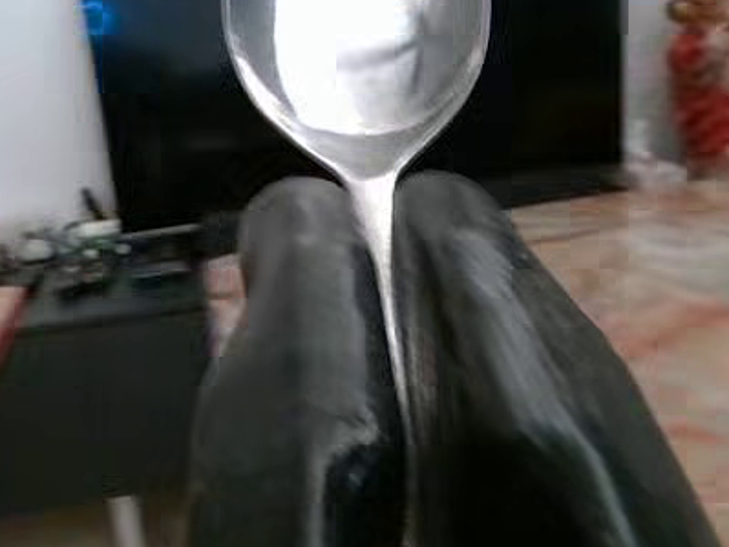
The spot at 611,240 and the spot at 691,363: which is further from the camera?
That's the spot at 611,240.
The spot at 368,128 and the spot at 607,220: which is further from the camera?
That's the spot at 607,220.
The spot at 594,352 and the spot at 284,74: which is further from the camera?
That's the spot at 284,74.
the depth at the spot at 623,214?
It's about 943mm away.
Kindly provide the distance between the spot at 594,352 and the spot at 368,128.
Close to 53mm.
